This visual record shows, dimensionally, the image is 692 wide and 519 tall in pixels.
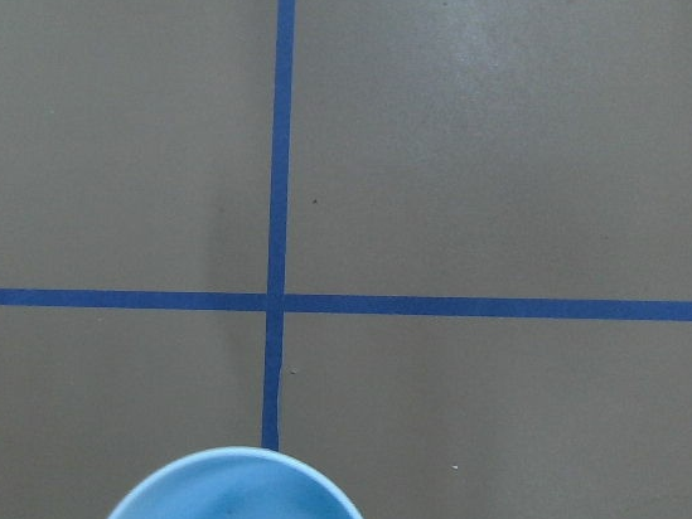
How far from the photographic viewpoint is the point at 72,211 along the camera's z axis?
1.123ft

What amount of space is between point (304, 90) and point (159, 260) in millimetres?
128

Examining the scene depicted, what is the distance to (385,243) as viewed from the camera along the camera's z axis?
1.051ft

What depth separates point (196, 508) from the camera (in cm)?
20.0

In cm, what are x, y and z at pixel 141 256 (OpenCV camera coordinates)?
(-11.9, -0.2, 33.5)

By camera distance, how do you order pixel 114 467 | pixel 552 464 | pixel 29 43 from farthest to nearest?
pixel 29 43
pixel 114 467
pixel 552 464

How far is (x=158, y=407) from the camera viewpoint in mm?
327

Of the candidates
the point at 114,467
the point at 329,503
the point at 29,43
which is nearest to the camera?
the point at 329,503

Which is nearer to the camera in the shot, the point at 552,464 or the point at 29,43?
the point at 552,464

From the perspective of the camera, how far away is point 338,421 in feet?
1.035

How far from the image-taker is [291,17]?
33.6 centimetres

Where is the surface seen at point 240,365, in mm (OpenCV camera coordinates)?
(-60, 60, 324)

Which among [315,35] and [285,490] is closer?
[285,490]

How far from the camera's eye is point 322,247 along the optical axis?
324mm

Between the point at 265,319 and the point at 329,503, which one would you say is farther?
the point at 265,319

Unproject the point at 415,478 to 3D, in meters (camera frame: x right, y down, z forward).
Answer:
(0.037, 0.117, 0.309)

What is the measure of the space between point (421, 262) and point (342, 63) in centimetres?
12.1

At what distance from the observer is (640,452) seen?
0.978 feet

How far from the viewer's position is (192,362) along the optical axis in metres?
0.327

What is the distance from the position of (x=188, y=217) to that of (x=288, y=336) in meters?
0.090

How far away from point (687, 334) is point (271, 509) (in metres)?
0.226

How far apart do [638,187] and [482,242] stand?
0.084 metres

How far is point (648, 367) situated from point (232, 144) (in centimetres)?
25.3
